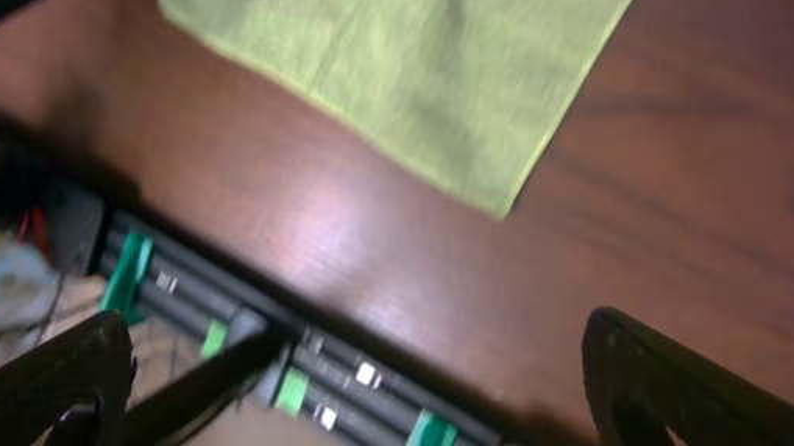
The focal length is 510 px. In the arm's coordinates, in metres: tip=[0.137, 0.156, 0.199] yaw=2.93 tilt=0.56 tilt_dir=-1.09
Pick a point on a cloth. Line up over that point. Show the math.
Cloth: at (421, 0)
Where the gripper would land: (489, 222)
Offset right in the image ~ -0.041 m
Offset up in the image ~ 0.131 m
Image right, in the arm's axes = (cos(yaw), sin(yaw)) = (cos(2.93), sin(2.93)) = (-0.978, 0.210)
Image up, in the arm's axes = (-sin(yaw), cos(yaw)) = (-0.210, -0.978)
Move = offset right * image right + offset up * image up = -0.041 * (-0.978, 0.210) + 0.131 * (-0.210, -0.978) = (0.013, -0.137) m
New position = tip + move = (0.137, 0.156) + (0.013, -0.137) = (0.150, 0.019) m
Distance to move = sqrt(0.013**2 + (-0.137)**2) = 0.138 m
Lined up to begin with (within 0.02 m)? 0.138 >= 0.02, so no
